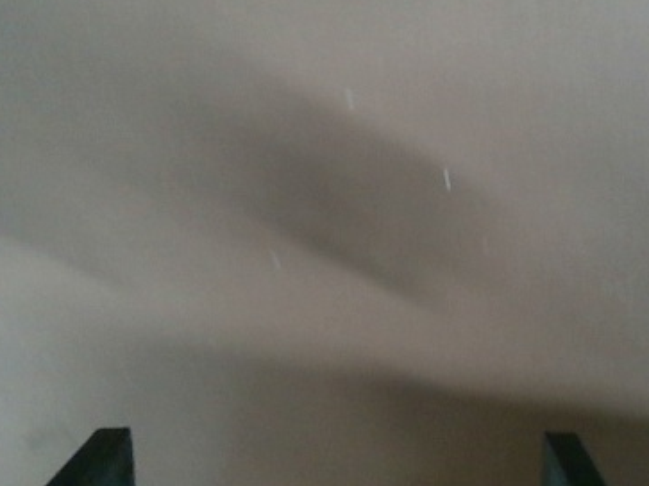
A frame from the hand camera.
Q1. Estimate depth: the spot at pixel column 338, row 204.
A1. Somewhere near 8.0 in.

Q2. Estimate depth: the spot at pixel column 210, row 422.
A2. Somewhere near 9.9 in.

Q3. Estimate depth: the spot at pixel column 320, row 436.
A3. Somewhere near 9.7 in.

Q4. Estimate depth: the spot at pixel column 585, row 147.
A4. Somewhere near 7.1 in.

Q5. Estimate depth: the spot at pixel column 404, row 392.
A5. Somewhere near 9.1 in.

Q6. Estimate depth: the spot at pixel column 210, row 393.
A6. Somewhere near 9.7 in.

